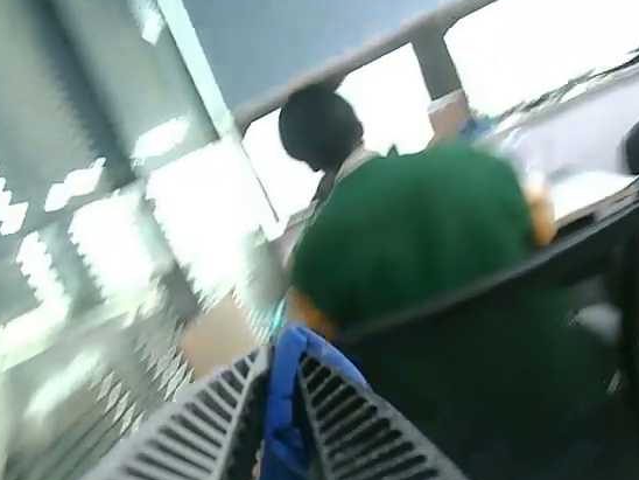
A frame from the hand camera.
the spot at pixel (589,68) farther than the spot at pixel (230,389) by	2.18 metres
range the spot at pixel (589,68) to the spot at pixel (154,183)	1.90 metres
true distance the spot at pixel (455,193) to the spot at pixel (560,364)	0.29 metres
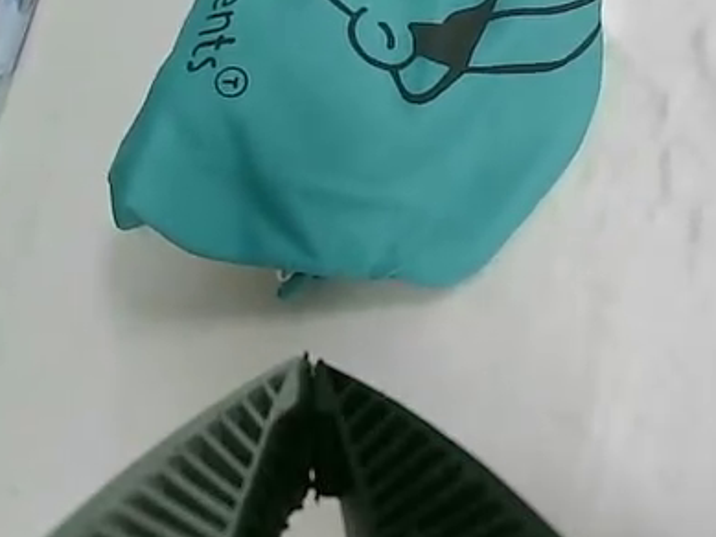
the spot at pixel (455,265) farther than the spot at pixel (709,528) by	0.05 metres
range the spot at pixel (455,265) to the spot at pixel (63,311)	0.21 metres
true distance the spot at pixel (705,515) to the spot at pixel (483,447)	0.07 metres
